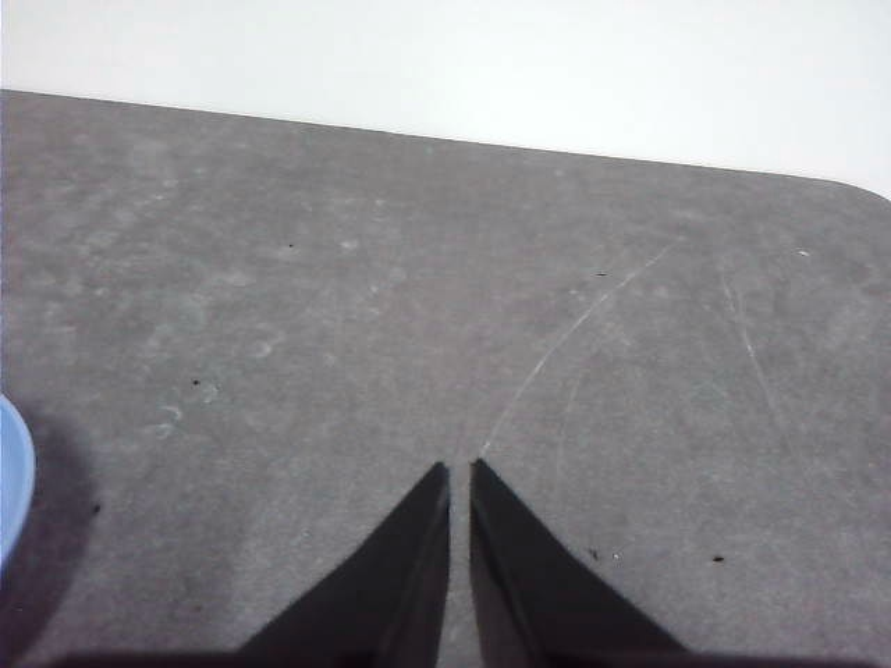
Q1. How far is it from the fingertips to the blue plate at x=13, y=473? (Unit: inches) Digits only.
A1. 7.8

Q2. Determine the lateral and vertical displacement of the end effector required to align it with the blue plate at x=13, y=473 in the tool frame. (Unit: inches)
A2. left 6.5 and down 2.4

